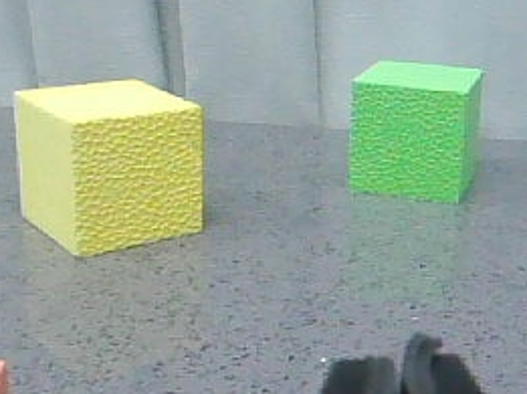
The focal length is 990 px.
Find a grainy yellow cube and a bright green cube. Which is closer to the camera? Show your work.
Grainy yellow cube: pixel (108, 150), depth ≈ 41.5 cm
Bright green cube: pixel (414, 134), depth ≈ 50.8 cm
Comparison: 41.5 < 50.8
Answer: grainy yellow cube
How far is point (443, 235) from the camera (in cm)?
47.0
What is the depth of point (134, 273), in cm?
41.0
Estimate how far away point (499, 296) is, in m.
0.407
